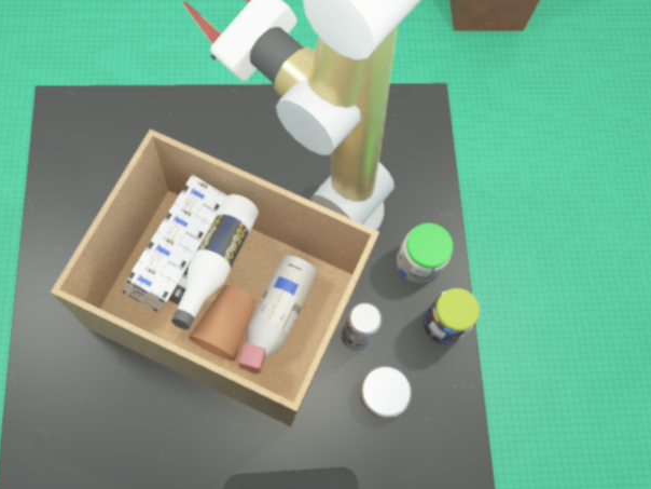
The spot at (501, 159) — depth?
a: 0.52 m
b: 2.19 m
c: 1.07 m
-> b: 2.19 m
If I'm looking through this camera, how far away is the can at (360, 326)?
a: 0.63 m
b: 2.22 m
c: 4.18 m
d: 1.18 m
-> d: 1.18 m
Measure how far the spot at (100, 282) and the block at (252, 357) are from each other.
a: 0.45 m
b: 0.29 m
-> b: 0.29 m
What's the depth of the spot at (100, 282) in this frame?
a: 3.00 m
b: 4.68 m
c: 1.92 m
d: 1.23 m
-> d: 1.23 m
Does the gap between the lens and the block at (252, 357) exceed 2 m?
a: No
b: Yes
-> a: No
